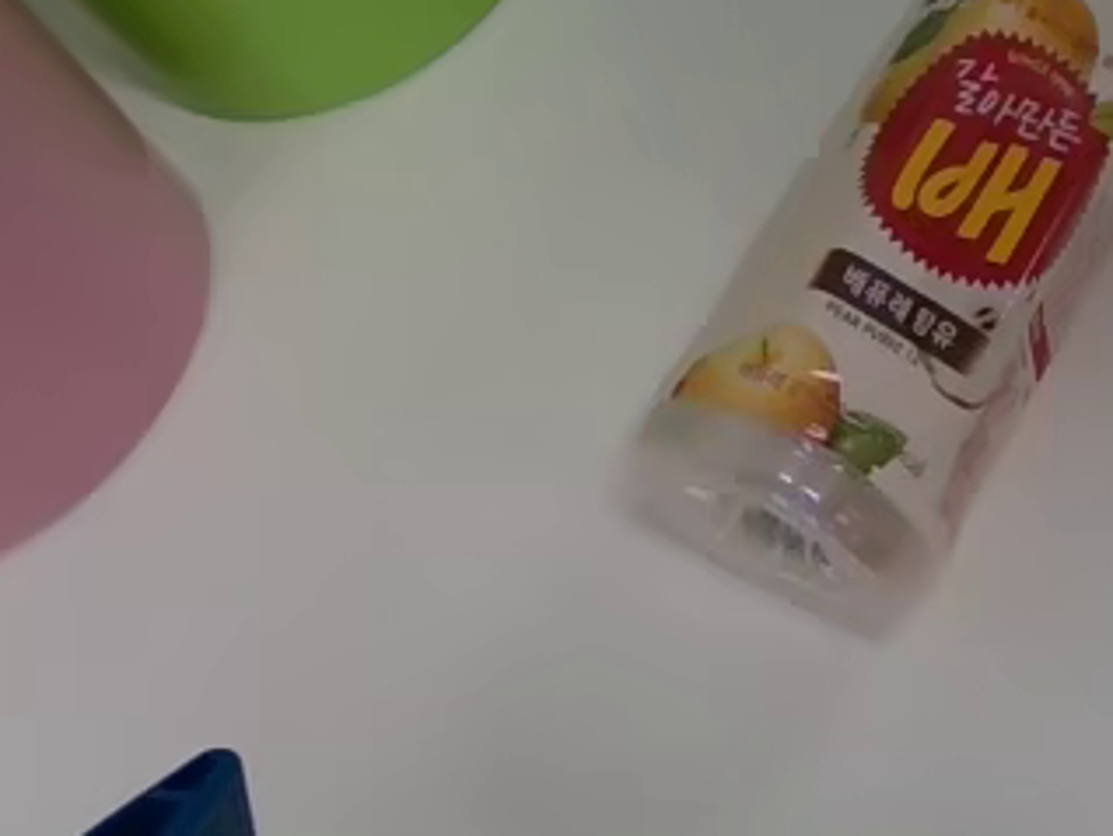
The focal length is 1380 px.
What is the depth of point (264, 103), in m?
0.416
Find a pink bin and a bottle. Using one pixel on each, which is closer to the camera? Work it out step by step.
Pink bin: at (61, 285), depth ≈ 33.7 cm
Bottle: at (852, 393), depth ≈ 25.7 cm
Comparison: 25.7 < 33.7
Answer: bottle
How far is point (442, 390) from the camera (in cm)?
35.8
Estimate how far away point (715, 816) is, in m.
0.283
